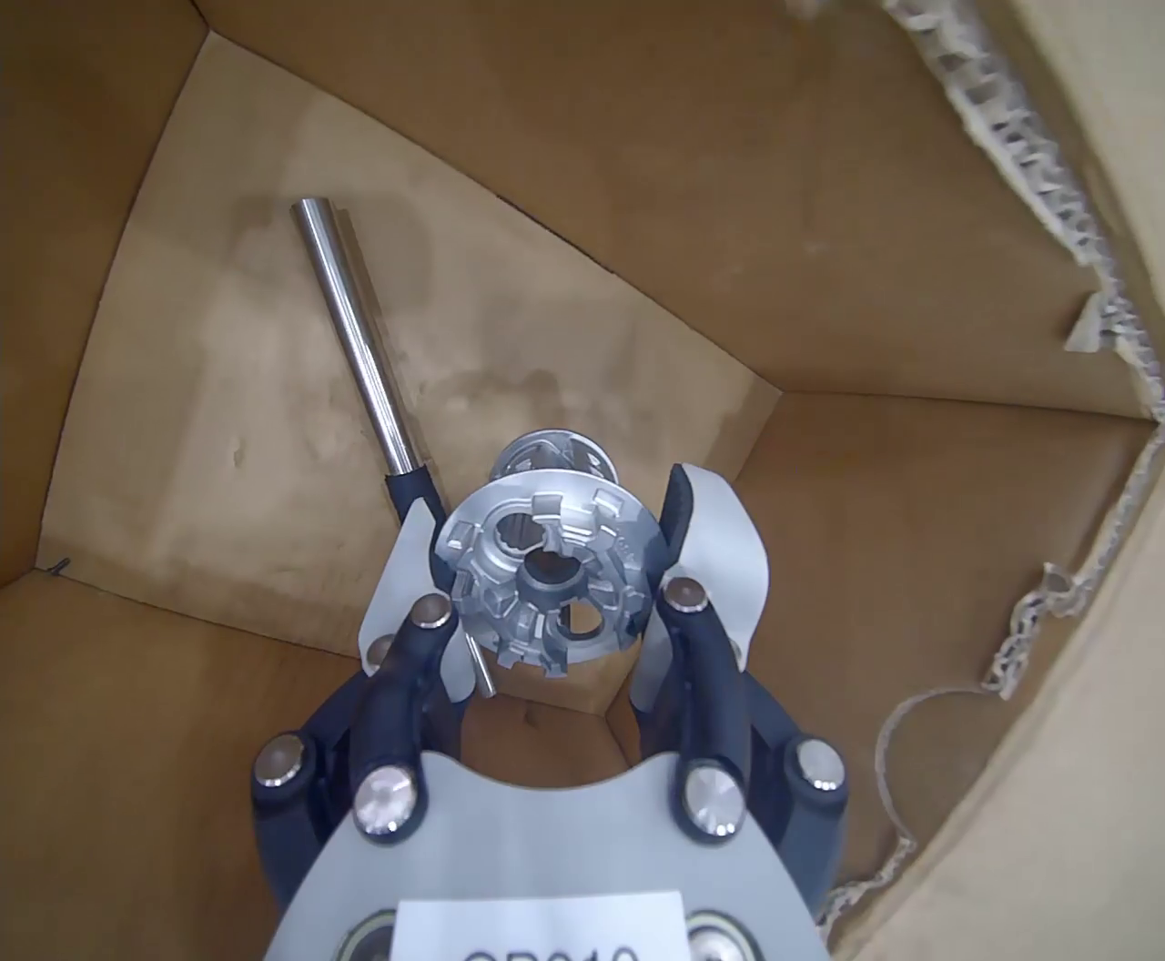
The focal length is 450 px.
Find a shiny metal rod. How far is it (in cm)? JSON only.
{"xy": [313, 215], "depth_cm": 15.5}
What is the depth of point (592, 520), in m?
0.104
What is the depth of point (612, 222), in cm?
15.5
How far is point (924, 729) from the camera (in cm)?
13.7
